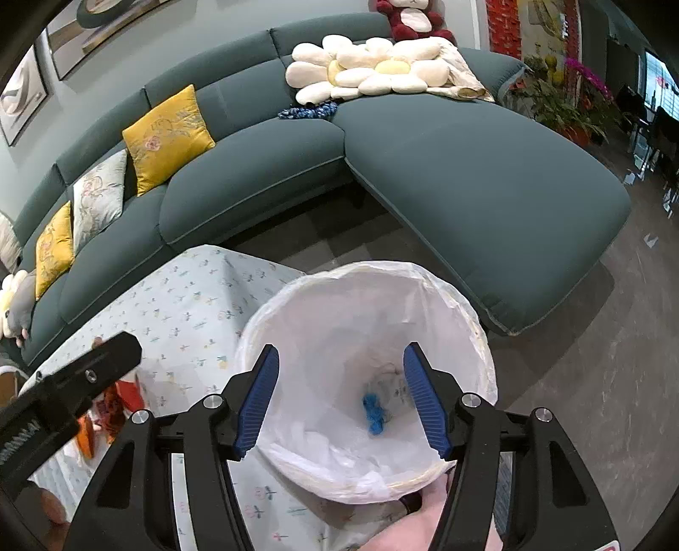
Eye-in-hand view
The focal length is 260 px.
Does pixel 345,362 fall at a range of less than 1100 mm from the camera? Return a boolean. True
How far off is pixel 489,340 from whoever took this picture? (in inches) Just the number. 26
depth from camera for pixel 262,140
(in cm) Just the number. 81
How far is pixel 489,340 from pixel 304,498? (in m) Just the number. 0.67
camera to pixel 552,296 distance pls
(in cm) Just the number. 36
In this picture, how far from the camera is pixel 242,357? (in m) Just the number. 0.25
